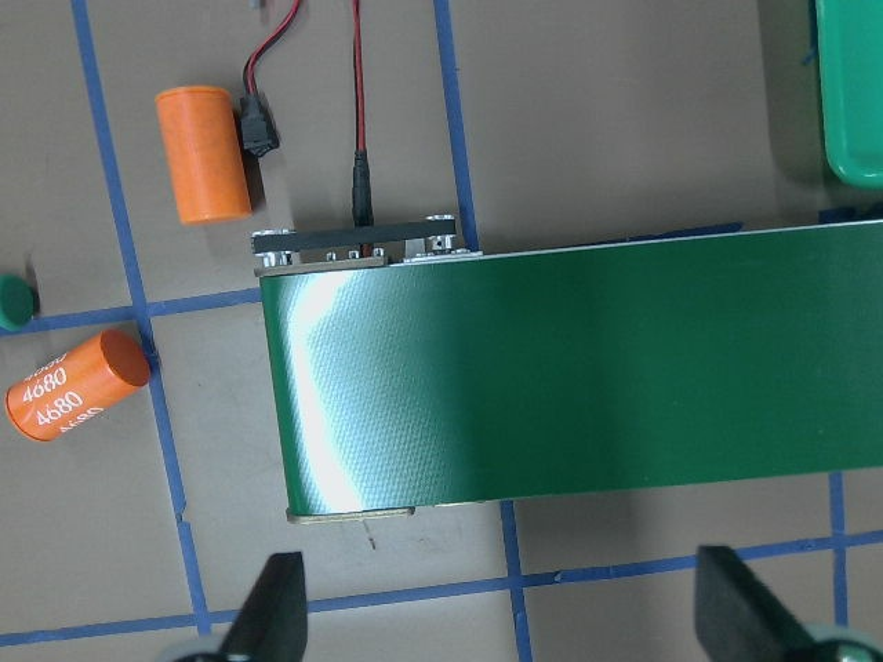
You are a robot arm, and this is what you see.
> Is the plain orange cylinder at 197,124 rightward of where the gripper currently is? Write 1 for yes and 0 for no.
0
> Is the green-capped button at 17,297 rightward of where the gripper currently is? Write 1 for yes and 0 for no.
0
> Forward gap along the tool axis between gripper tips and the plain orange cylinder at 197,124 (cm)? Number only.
25.3
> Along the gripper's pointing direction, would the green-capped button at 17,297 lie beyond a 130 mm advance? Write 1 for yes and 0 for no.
1
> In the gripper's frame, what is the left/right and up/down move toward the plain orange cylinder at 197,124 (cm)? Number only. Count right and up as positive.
[-16.7, 15.9]
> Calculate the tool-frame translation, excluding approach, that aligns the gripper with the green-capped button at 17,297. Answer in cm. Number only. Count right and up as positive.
[-30.7, 5.1]
